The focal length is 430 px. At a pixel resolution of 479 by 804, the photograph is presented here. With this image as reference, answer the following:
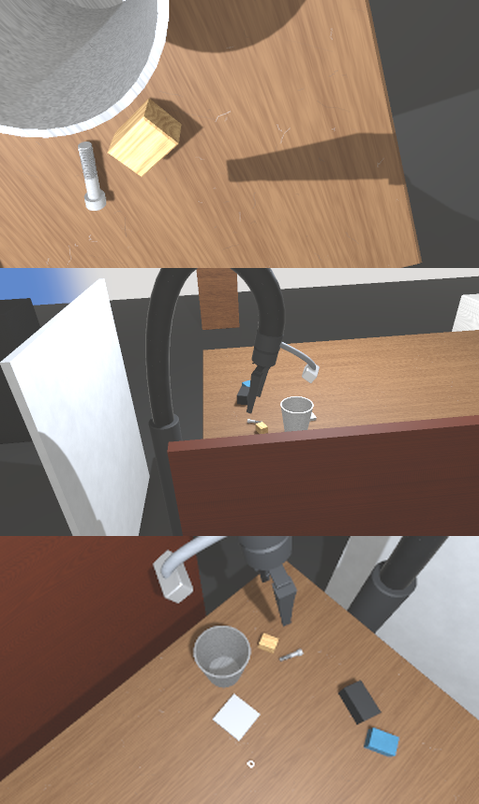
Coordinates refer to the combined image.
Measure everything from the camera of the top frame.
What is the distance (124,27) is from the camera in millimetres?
176

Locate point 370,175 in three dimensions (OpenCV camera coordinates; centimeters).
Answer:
(7.8, 2.5, 26.6)

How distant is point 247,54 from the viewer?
0.223 meters

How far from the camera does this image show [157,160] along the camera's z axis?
22.7 cm

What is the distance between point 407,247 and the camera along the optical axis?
298 millimetres

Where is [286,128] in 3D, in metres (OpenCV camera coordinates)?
(0.026, -0.003, 0.246)

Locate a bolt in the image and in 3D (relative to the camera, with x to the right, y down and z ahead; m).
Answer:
[91,178], at (-0.086, 0.026, 0.247)

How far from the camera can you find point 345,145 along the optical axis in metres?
0.254

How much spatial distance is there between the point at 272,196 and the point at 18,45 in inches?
6.60

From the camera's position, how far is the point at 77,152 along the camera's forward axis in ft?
0.814

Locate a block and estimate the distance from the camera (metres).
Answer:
(145, 139), 0.220 metres

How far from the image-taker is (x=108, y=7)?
0.202 meters

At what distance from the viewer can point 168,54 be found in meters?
0.220
